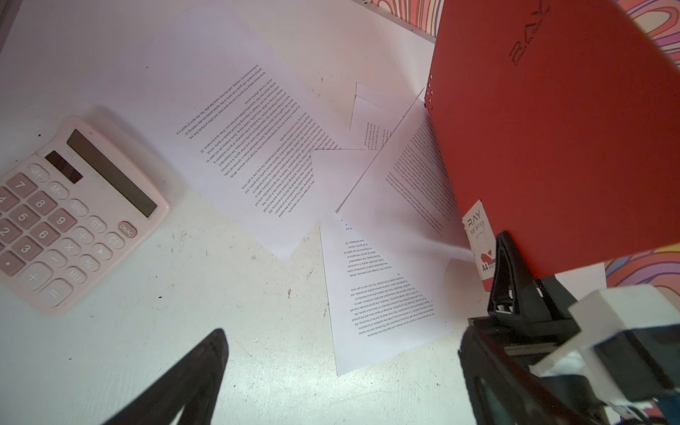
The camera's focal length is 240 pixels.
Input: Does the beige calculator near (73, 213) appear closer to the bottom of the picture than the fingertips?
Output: No.
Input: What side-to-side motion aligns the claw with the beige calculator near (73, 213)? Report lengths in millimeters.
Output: My estimate is 253 millimeters left.
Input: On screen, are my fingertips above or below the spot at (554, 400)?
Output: The fingertips appear above the spot at (554, 400) in the shot.
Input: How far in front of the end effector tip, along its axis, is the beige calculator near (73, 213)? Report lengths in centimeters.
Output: About 14.1 centimeters.
